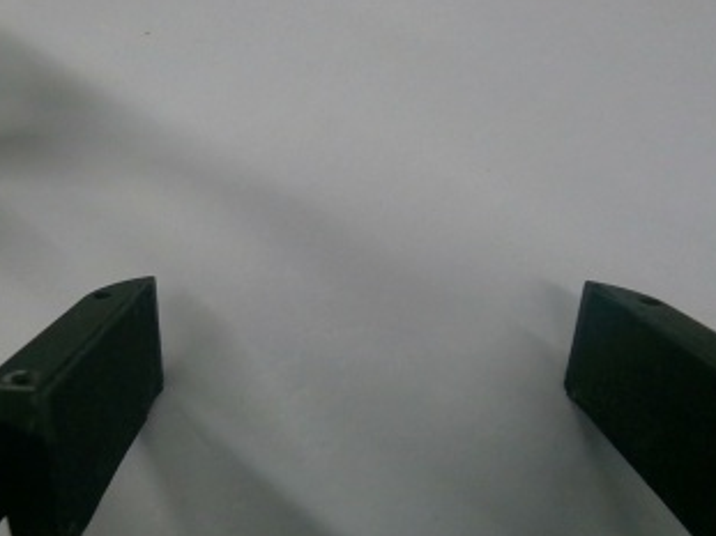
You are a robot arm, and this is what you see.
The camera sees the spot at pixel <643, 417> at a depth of 75 mm.
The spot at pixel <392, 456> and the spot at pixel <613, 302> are 46 mm apart.
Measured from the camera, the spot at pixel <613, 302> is 81 mm away.
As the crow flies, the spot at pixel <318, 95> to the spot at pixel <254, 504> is 104 mm.
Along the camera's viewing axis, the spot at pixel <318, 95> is 138 mm out.
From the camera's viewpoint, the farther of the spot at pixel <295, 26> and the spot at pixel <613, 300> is the spot at pixel <295, 26>.
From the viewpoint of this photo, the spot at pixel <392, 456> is 94 mm away.
